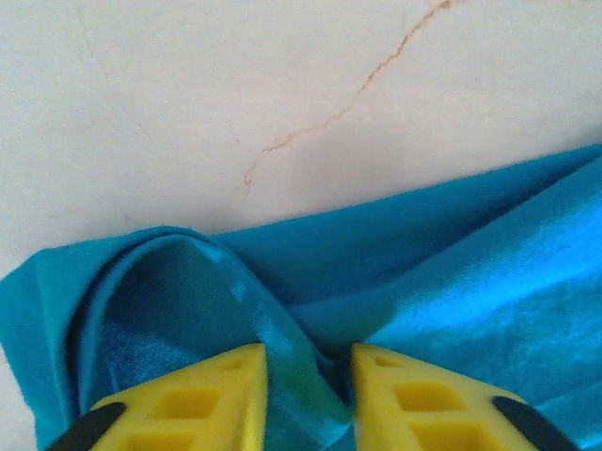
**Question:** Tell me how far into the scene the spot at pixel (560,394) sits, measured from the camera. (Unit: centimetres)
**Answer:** 9.4 cm.

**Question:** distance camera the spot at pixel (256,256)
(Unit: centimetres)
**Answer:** 9.3 cm.

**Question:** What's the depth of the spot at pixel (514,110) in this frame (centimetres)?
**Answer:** 8.7 cm.

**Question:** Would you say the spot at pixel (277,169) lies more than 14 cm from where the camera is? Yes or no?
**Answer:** No.

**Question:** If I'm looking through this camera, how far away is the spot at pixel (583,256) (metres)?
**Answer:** 0.084 m.

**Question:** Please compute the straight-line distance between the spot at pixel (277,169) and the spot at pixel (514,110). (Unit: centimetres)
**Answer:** 5.8 cm.

